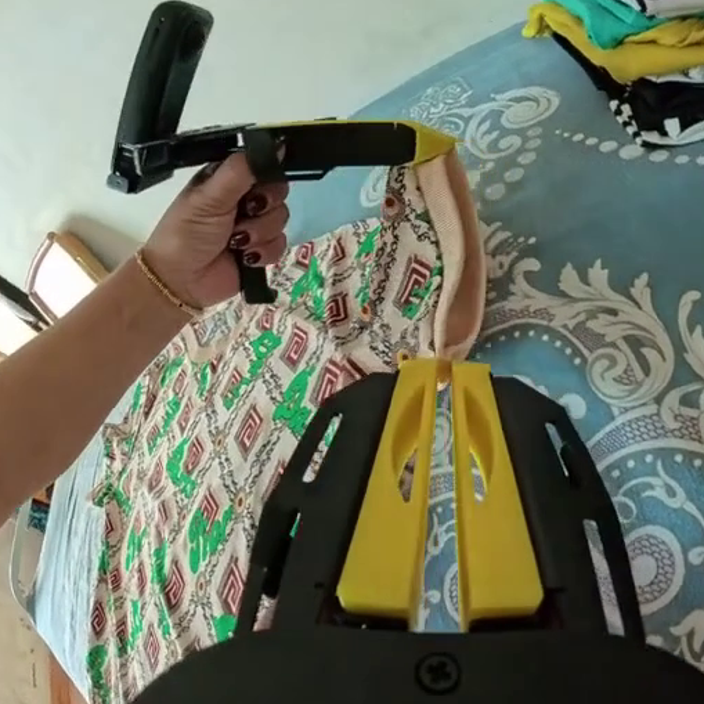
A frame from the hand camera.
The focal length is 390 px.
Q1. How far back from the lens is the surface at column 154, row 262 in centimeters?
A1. 24.1 centimetres

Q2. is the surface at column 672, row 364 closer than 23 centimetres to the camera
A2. yes

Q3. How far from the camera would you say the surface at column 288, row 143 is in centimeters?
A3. 20.5 centimetres

